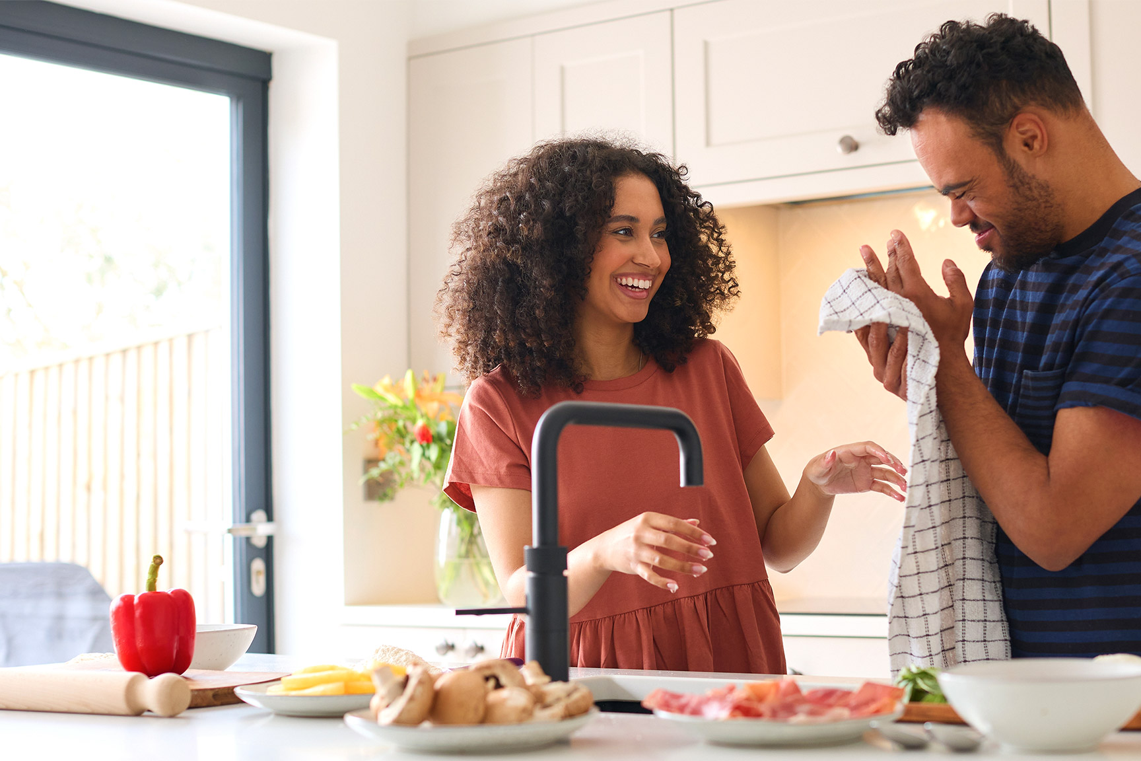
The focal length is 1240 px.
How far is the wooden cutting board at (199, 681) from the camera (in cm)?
122.4
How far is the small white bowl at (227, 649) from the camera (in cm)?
138.8
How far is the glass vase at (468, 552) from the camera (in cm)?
292.2
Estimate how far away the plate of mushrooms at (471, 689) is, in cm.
91.0
